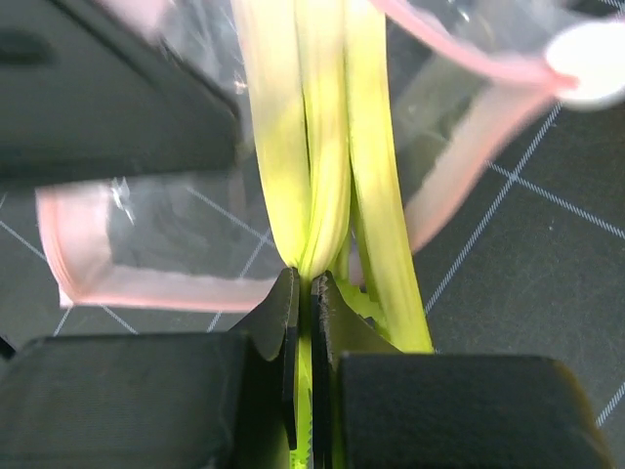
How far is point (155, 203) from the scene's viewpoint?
0.269 meters

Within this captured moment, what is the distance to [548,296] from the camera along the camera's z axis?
0.683 ft

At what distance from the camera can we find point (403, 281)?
0.467 feet

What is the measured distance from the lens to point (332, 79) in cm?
13.0

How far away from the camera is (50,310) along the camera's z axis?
0.946 feet

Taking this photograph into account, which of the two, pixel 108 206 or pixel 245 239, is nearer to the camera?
pixel 245 239

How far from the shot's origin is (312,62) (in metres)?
0.129

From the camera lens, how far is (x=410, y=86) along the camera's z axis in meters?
0.228

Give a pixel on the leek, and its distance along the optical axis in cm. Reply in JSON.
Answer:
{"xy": [312, 128], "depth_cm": 13.1}

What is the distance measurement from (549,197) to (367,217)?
13.5cm

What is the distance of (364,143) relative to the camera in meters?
0.133

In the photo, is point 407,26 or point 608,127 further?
point 407,26

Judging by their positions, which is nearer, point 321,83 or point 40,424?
point 40,424

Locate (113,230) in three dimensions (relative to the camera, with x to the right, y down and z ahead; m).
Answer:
(-0.143, -0.003, 0.272)

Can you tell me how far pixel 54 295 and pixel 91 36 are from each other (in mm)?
289

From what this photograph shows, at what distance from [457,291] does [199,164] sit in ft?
0.605

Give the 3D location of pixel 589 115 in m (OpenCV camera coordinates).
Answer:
(0.151, -0.065, 0.207)

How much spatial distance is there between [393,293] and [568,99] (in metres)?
0.164
